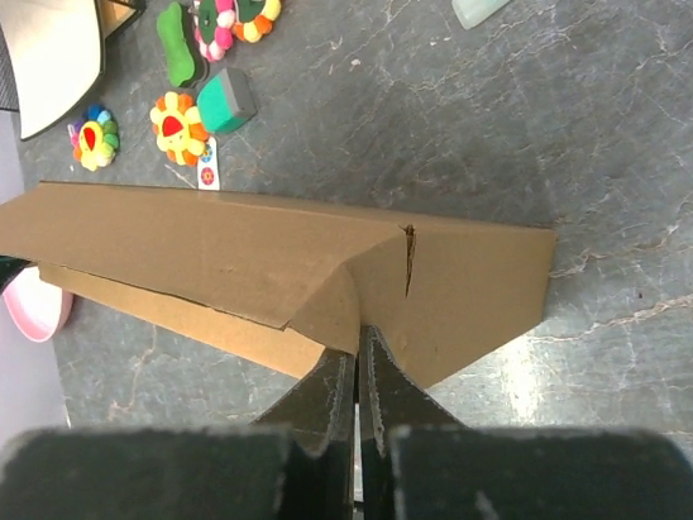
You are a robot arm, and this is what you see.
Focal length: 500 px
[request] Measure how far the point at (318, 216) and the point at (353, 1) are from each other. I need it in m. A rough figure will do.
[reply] ~0.28 meters.
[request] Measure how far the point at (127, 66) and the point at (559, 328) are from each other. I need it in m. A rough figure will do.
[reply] ~0.51 meters.
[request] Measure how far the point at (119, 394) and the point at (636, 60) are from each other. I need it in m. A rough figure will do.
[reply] ~0.65 meters.
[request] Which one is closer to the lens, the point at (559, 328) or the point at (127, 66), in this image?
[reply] The point at (559, 328).
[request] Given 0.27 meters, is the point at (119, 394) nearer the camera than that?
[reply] No.
